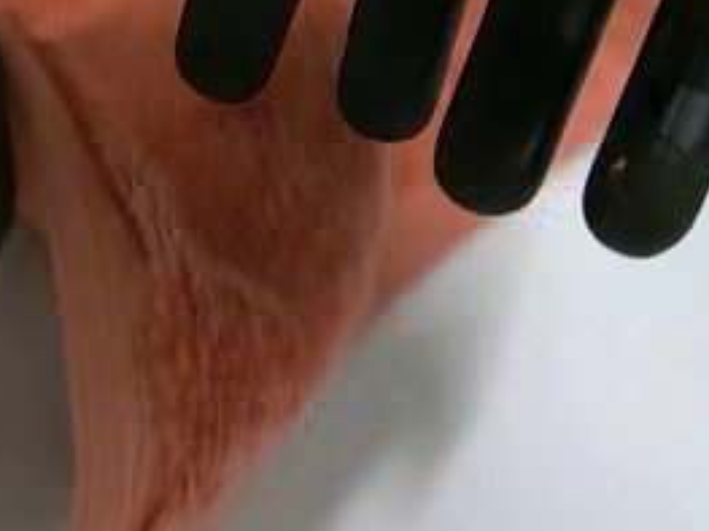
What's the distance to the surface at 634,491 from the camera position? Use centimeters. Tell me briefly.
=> The depth of the surface at 634,491 is 20.8 cm.
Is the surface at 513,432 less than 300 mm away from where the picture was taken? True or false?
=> True.
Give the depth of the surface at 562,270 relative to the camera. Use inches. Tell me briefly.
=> Looking through the camera, the surface at 562,270 is about 9.4 in away.
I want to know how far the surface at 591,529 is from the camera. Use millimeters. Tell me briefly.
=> The distance from the camera to the surface at 591,529 is 195 mm.
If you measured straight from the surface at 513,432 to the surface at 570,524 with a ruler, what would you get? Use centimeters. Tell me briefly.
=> Going straight from the surface at 513,432 to the surface at 570,524 covers 1.9 cm.
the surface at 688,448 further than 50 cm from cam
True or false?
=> False.
